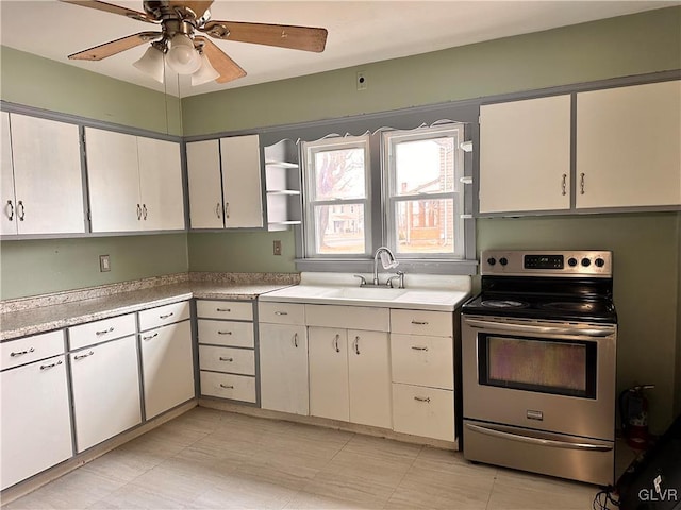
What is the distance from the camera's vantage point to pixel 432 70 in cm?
308

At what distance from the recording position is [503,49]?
2.89 m

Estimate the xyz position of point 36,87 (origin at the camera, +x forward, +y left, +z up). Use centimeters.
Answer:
(295, 190, 105)

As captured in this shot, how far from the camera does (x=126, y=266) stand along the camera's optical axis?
3600 mm

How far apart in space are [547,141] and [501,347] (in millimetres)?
1180

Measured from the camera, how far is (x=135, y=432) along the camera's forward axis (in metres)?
3.08

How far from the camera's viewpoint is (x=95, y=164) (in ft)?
10.1

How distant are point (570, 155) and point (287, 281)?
2.17 meters

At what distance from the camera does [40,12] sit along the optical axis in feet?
7.74

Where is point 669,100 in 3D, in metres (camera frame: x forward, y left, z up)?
(2.40, -1.67, 0.79)

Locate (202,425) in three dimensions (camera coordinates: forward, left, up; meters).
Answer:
(3.25, 0.95, -1.17)

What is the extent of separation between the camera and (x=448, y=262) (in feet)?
10.3

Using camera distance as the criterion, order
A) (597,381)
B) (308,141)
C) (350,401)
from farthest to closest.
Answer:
1. (308,141)
2. (350,401)
3. (597,381)

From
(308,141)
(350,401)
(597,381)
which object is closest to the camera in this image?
(597,381)

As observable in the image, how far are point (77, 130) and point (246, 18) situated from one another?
133 centimetres

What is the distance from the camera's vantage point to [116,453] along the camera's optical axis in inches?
113

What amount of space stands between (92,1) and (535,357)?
8.15 ft

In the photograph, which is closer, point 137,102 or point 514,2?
point 514,2

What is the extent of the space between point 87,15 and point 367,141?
1852 millimetres

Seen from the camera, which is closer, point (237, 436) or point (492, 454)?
point (492, 454)

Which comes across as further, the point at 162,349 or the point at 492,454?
the point at 162,349

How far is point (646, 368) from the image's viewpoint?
8.93 ft

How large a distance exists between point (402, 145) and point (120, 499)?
2.74m
